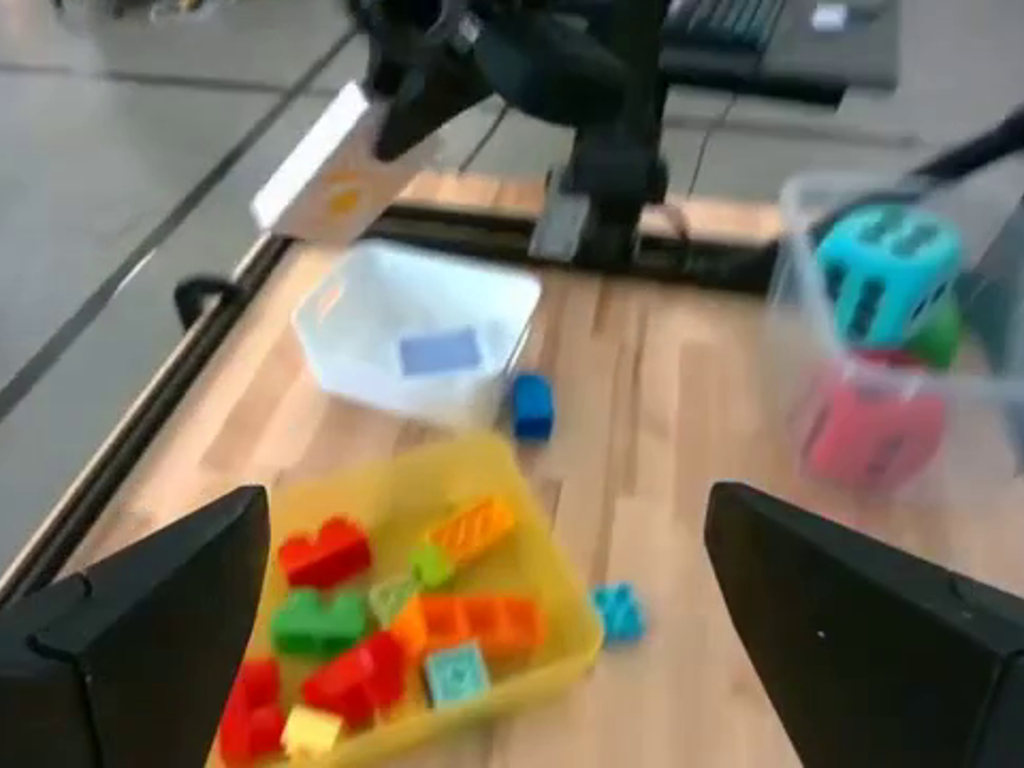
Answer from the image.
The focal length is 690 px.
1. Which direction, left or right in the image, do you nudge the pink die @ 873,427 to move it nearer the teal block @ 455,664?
left
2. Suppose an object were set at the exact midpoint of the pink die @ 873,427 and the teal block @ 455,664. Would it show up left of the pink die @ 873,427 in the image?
yes
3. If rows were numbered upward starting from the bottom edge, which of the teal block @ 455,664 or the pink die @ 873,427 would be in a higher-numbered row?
the pink die
